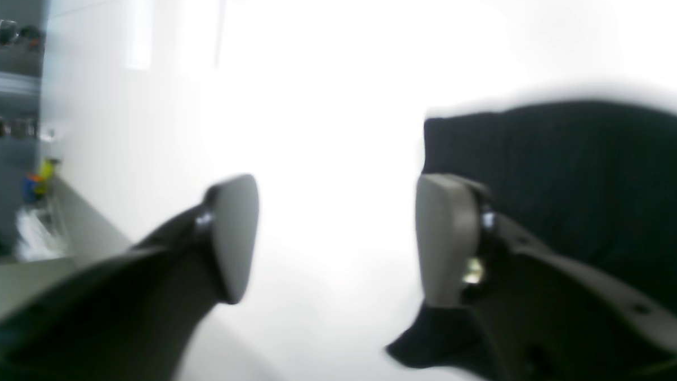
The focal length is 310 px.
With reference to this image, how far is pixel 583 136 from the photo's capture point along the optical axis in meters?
0.176

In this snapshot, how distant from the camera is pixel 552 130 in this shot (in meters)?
0.186

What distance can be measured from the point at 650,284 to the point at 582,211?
49 mm

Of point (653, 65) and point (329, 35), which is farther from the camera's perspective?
point (329, 35)

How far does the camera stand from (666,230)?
0.509ft

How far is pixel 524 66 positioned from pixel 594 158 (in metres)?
0.070

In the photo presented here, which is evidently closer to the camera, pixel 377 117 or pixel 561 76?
pixel 561 76

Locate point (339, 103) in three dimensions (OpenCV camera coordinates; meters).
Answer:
(0.001, -0.079, 0.281)

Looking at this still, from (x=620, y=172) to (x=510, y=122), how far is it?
0.213 ft

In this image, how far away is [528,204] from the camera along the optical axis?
0.196 m

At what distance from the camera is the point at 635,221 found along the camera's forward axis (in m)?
0.163

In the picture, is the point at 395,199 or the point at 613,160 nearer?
the point at 613,160

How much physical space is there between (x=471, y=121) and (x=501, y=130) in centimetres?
2.1

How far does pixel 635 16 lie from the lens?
0.161 m

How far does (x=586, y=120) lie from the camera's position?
0.175 meters

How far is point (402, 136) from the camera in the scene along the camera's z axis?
246mm

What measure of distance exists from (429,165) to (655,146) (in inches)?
4.88

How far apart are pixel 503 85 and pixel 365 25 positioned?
125 mm

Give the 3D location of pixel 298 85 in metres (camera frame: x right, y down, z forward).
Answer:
(-0.040, -0.106, 0.311)

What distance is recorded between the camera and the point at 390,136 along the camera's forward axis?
25.3cm

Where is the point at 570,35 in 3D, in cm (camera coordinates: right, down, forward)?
(13.7, -9.1, 17.9)
